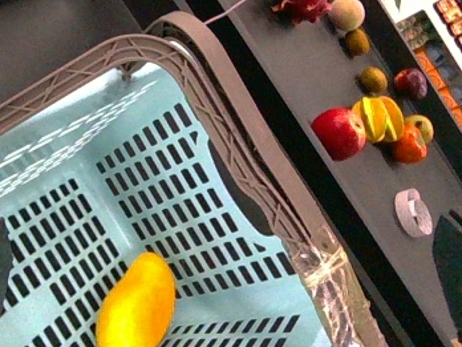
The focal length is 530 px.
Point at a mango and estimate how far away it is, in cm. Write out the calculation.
Position in the image: (136, 311)
Edge pixels: (109, 292), (165, 336)
Size in the image = √((165 − 109)² + (336 − 292)²) = 71 px
Actual size ≈ 7.0 cm
Depth = focal length × actual size ÷ size in the image = 530 × 7.0 ÷ 71 = 52.3 cm
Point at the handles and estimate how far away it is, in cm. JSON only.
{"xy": [247, 160], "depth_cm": 25.3}
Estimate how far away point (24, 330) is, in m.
0.470
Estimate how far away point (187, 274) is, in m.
0.566
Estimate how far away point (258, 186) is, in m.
0.255
